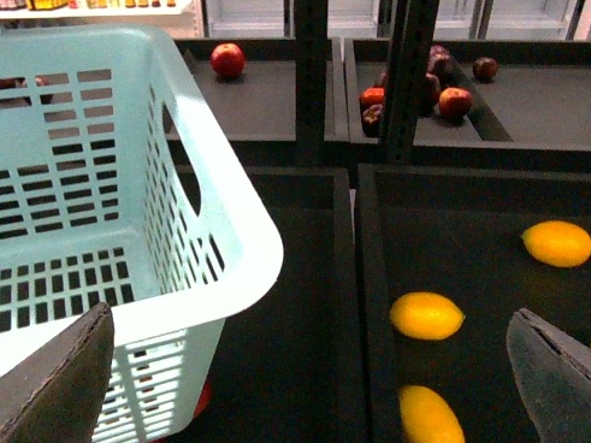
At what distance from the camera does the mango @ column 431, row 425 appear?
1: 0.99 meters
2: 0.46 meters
2
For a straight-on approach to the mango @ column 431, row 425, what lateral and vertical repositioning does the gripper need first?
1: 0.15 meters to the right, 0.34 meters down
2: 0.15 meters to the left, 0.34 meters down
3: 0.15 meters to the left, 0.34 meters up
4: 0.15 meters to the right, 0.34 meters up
1
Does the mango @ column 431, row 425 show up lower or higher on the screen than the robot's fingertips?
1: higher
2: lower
2
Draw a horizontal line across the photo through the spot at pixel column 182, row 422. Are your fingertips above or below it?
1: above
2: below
1
